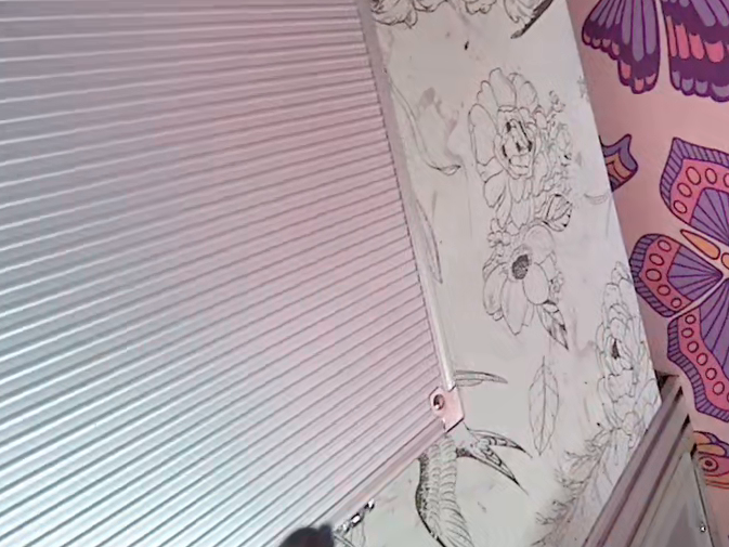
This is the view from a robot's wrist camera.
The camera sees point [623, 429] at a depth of 0.575m.
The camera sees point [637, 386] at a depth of 0.601m.
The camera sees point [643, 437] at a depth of 0.602m.
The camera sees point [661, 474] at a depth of 0.614m.
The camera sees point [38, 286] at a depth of 0.230m.
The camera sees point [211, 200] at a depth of 0.266m.
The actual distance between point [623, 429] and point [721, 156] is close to 0.226m.
